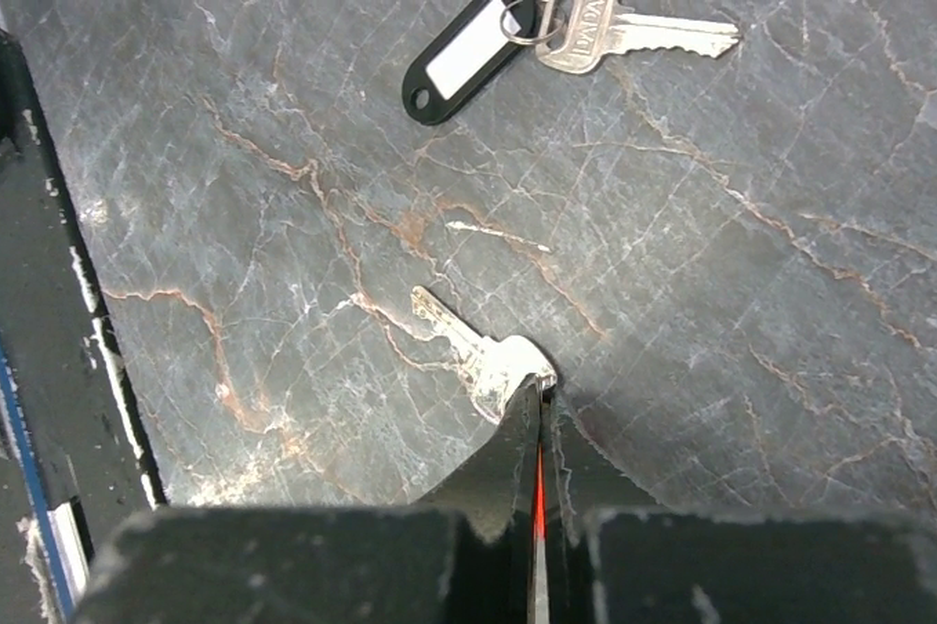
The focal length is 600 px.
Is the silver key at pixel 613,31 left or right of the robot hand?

Right.

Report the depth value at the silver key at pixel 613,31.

0.156 m.

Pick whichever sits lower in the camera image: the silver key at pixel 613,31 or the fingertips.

The fingertips.

